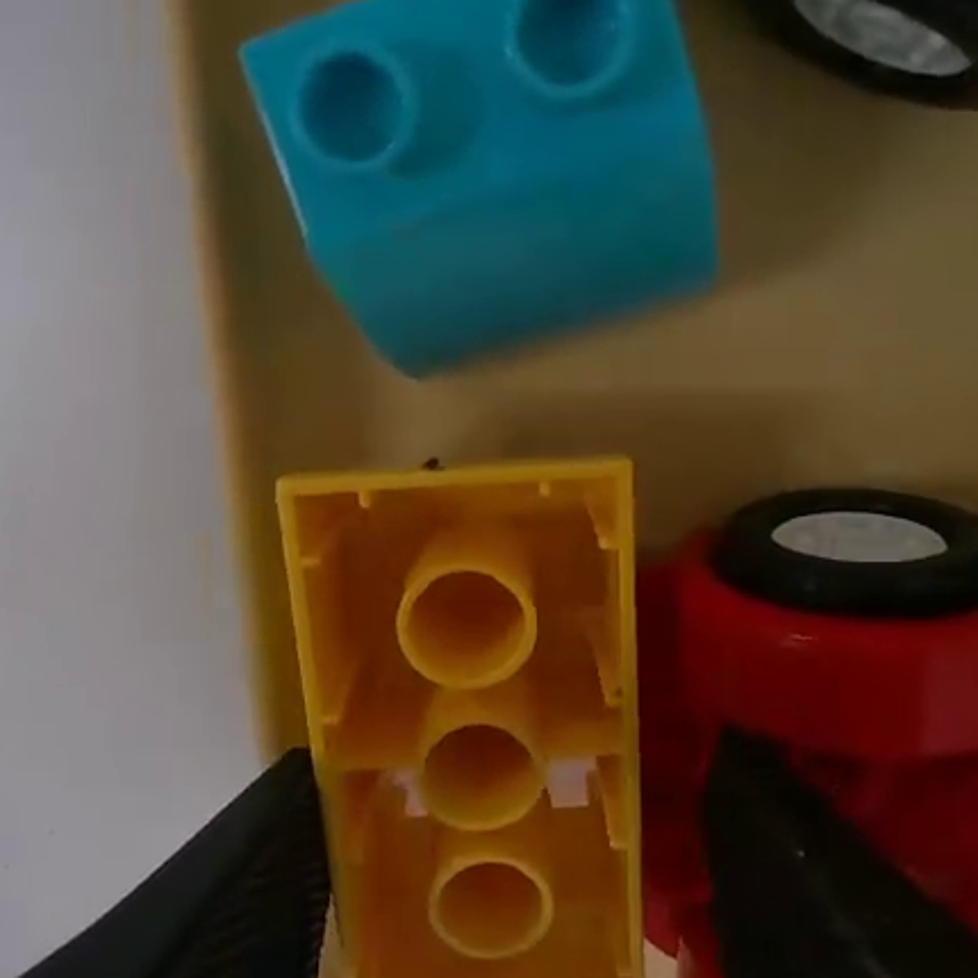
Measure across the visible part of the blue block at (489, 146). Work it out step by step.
True span ≈ 3.2 cm
Opposite edges: (292, 205), (695, 86)
Span in pixels = √((695 - 292)² + (205 - 86)²) = 420 px
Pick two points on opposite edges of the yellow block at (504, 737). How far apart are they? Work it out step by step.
True span ≈ 2.9 cm
Opposite edges: (313, 746), (633, 732)
Span in pixels = √((633 - 313)² + (746 - 732)²) = 320 px
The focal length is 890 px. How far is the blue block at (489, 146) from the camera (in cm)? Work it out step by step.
Distance = focal length · true span / span in pixels = 890 · 3.2 / 420 = 6.8 cm
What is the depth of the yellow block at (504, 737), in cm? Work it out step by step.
Distance = focal length · true span / span in pixels = 890 · 2.9 / 320 = 8.1 cm
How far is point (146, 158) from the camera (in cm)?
10.1
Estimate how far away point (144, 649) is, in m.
0.12
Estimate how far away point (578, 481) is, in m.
0.08
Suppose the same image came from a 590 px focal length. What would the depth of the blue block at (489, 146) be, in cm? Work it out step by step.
Distance = focal length · true span / span in pixels = 590 · 3.2 / 420 = 4.5 cm
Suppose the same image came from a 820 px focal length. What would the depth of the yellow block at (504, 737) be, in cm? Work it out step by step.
Distance = focal length · true span / span in pixels = 820 · 2.9 / 320 = 7.4 cm
